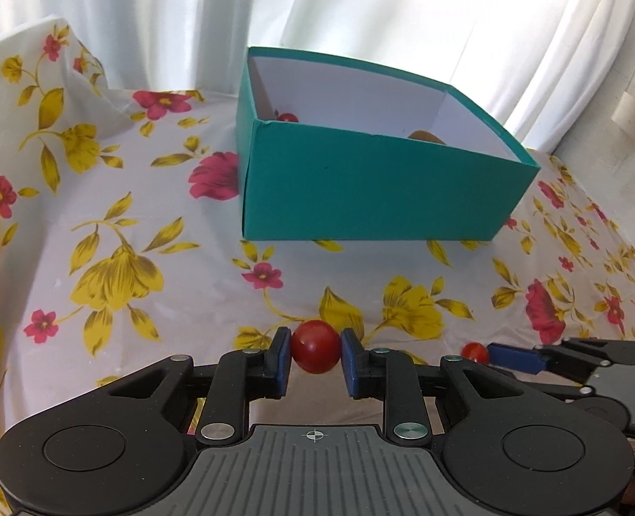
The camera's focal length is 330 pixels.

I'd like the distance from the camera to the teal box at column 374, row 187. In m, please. 0.245
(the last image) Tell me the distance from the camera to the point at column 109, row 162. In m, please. 0.294
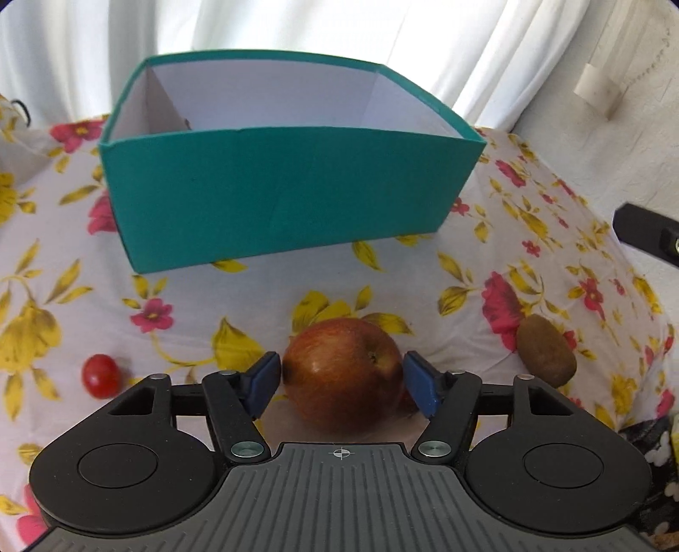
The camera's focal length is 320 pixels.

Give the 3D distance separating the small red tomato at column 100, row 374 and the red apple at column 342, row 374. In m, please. 0.136
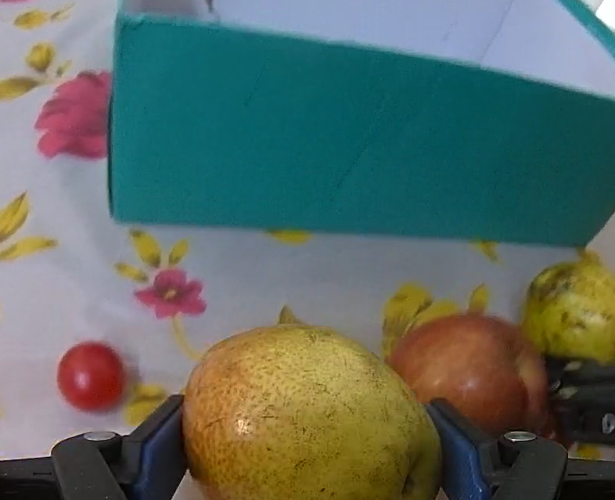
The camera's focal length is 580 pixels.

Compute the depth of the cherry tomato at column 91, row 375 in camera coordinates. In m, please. 0.196
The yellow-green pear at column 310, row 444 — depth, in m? 0.108
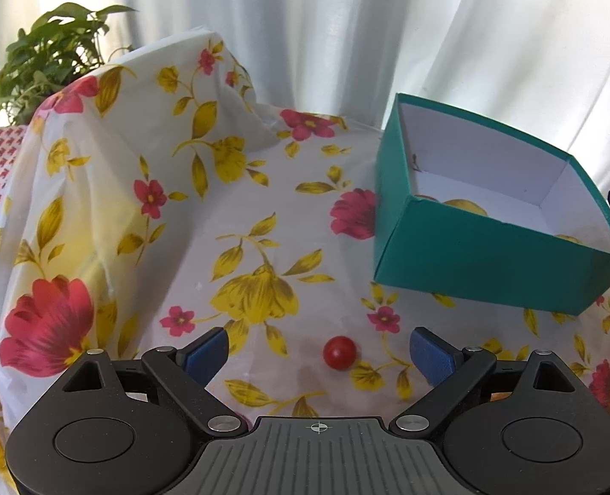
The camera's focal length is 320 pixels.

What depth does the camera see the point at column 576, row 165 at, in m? 0.315
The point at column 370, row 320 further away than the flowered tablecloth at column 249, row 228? No
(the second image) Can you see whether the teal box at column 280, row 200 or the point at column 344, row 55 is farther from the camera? point at column 344, row 55
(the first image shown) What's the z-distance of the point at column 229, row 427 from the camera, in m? 0.062
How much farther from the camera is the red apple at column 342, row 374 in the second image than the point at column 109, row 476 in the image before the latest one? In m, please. 0.058
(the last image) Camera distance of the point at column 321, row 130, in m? 0.455
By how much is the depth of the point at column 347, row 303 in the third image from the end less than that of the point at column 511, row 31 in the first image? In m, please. 0.163
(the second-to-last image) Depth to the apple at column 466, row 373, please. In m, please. 0.195
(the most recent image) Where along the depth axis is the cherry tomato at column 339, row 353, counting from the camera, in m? 0.229
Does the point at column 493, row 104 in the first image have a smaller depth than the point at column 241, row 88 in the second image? No
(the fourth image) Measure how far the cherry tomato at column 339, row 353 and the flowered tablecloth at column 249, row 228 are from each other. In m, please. 0.161
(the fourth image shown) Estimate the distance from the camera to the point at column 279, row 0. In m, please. 0.349
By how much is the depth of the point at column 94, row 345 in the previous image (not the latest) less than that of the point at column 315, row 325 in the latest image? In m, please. 0.059
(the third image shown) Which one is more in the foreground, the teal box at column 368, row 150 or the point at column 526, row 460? point at column 526, row 460
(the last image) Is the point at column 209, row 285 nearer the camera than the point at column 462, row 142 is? Yes
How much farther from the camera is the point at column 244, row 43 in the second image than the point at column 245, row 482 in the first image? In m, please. 0.280
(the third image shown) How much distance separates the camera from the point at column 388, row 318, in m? 0.269
